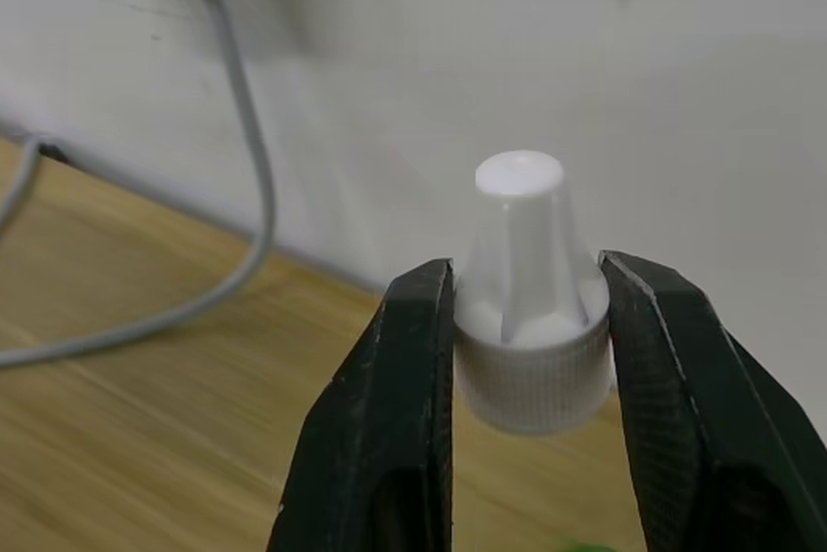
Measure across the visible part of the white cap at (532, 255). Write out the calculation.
True span ≈ 4.3 cm
Opposite edges: (532, 151), (532, 433)
Apparent span = 433 − 151 = 282 px
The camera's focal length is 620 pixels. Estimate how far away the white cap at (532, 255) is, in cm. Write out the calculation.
Distance = focal length × true span / apparent span = 620 × 4.3 / 282 = 9.5 cm
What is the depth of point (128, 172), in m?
0.387
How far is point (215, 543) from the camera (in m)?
0.219
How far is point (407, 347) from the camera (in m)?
0.072
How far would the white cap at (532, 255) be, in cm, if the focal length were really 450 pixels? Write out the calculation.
Distance = focal length × true span / apparent span = 450 × 4.3 / 282 = 6.9 cm
